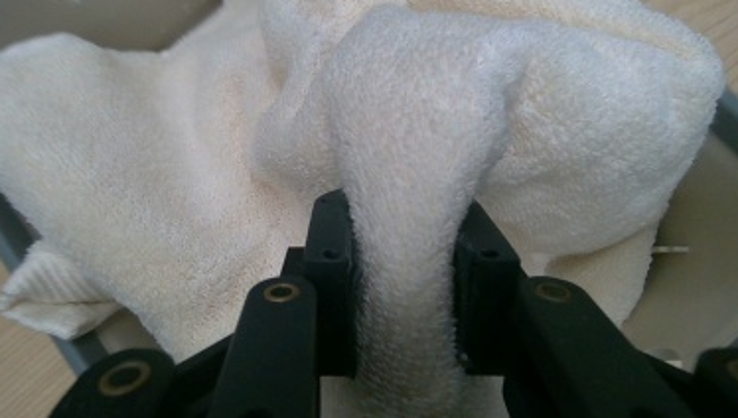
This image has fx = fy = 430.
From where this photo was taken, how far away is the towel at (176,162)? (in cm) 12.6 cm
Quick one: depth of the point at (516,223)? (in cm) 11.2 cm
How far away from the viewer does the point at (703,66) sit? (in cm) 9.0 cm
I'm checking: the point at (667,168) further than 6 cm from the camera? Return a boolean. True
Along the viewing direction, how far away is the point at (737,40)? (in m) 0.213 m
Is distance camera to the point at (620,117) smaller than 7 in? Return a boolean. True
